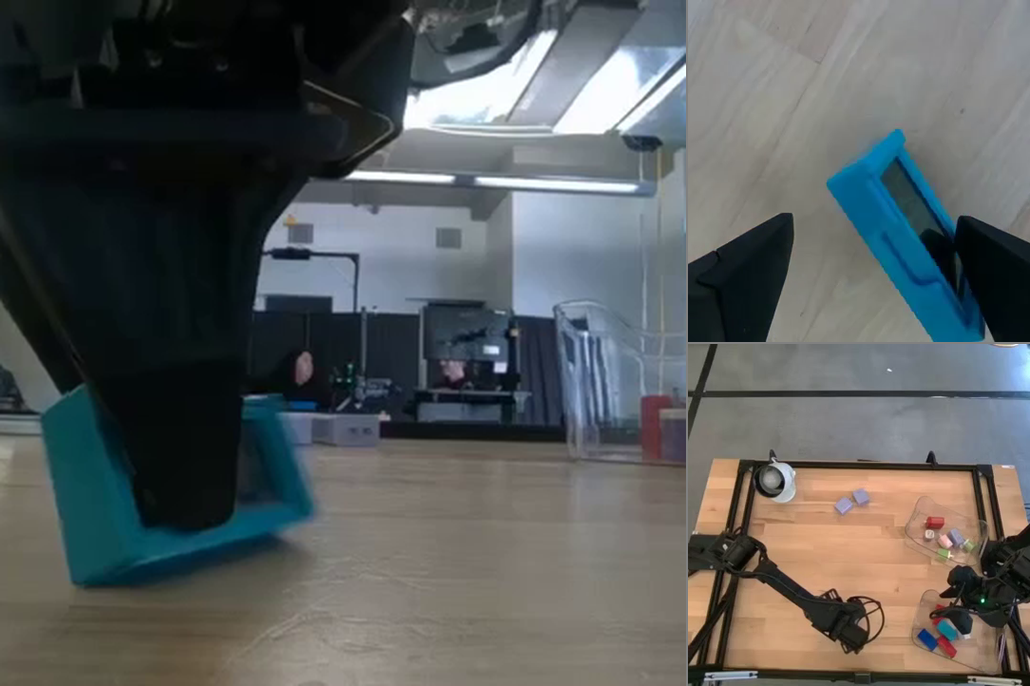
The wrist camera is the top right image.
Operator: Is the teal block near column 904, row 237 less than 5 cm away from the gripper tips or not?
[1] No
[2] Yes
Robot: 2
